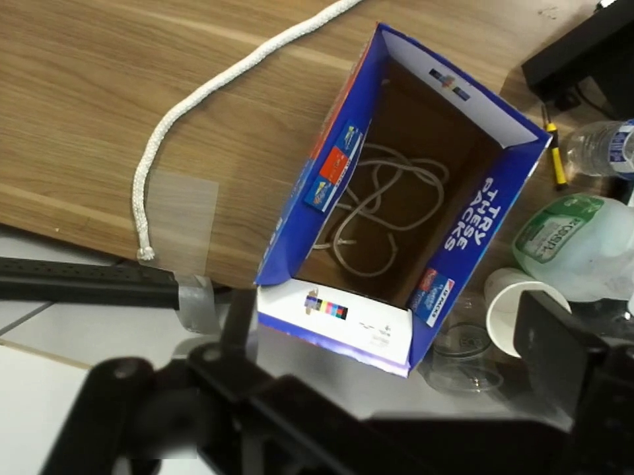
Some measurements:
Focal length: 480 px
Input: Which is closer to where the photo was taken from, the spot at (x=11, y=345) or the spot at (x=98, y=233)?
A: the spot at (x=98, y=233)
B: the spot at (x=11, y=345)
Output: B
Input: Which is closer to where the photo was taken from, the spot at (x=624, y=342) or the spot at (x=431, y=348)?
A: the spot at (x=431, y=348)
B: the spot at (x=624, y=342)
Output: B
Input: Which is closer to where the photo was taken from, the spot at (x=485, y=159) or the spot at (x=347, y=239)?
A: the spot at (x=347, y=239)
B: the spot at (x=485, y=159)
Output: B
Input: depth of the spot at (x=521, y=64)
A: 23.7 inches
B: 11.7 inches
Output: A
